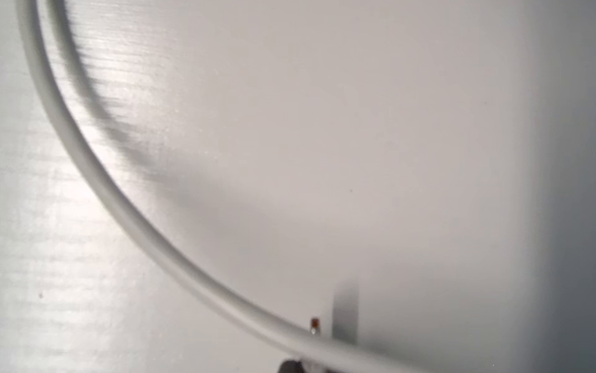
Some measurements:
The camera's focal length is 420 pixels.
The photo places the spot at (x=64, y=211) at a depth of 4.4 inches.
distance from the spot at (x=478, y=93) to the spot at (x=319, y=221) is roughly 2.1 inches
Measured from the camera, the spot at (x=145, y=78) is 4.4 inches away.
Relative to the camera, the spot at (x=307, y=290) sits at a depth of 4.4 inches.
